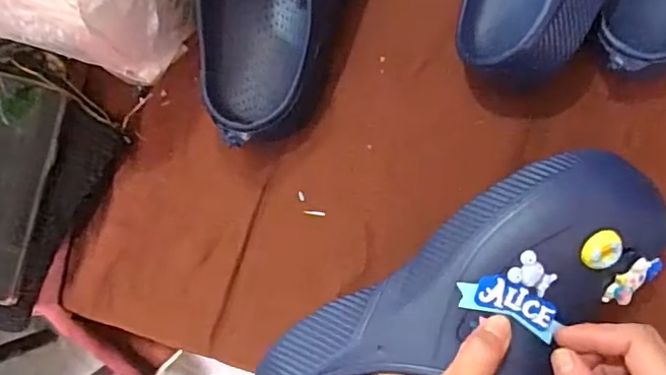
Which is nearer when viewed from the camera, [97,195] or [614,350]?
[614,350]

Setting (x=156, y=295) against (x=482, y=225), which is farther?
(x=156, y=295)

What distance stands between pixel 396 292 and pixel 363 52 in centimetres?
22.1

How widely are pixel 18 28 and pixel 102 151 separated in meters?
0.108

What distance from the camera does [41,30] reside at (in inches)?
16.35

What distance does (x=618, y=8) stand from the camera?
40.3cm

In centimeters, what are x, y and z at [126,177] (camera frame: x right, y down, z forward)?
(-16.4, -0.7, 49.4)

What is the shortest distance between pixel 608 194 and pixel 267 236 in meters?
0.257

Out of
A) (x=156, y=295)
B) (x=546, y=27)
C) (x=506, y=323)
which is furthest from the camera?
(x=156, y=295)

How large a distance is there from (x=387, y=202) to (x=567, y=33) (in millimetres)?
177

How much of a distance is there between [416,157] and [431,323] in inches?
6.69

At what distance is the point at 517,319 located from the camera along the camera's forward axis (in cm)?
30.6

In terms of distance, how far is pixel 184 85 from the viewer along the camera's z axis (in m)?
0.497

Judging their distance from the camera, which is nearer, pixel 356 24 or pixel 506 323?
pixel 506 323

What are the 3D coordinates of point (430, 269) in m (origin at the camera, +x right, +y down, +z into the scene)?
(0.056, 0.047, 0.324)

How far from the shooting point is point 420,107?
0.455 metres

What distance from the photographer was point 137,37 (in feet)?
1.284

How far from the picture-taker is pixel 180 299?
462 mm

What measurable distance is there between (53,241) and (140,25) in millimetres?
198

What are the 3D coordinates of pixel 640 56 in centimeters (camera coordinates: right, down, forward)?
(20.8, -8.9, 37.6)

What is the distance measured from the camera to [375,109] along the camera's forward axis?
461 mm

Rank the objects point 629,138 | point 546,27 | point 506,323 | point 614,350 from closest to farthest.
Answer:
point 614,350 < point 506,323 < point 546,27 < point 629,138

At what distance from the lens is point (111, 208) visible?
19.35 inches
